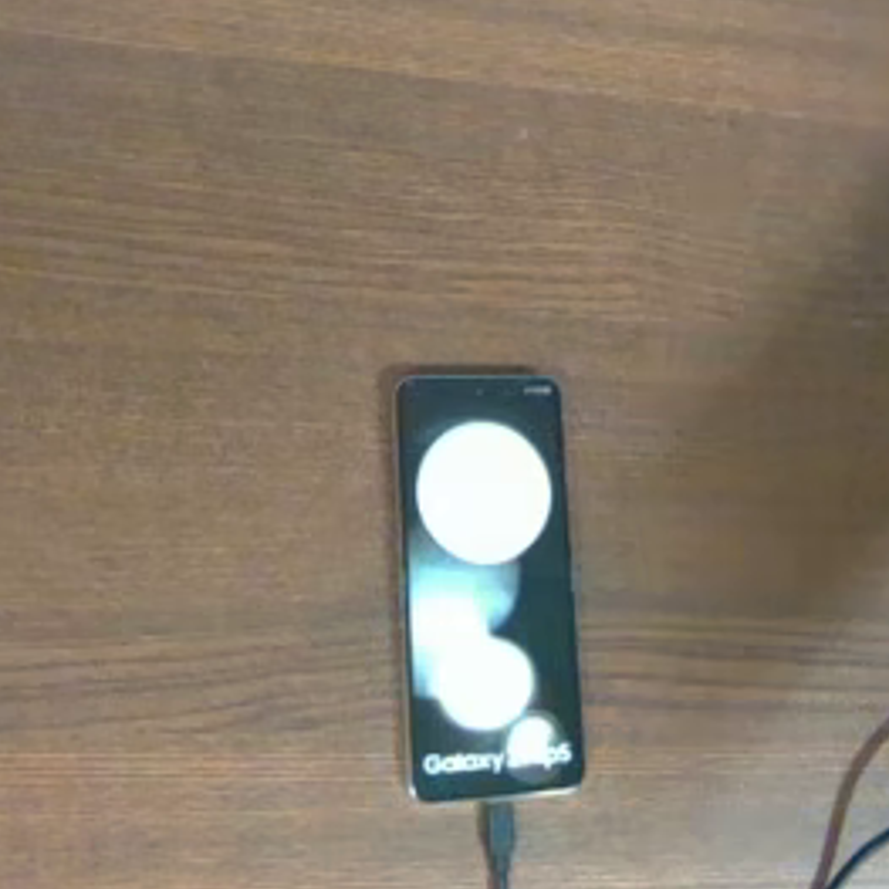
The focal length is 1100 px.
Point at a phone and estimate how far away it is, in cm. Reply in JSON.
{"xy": [481, 485], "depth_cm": 44.9}
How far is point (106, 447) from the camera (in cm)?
42.4
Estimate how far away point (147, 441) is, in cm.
42.8
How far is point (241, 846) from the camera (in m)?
0.404
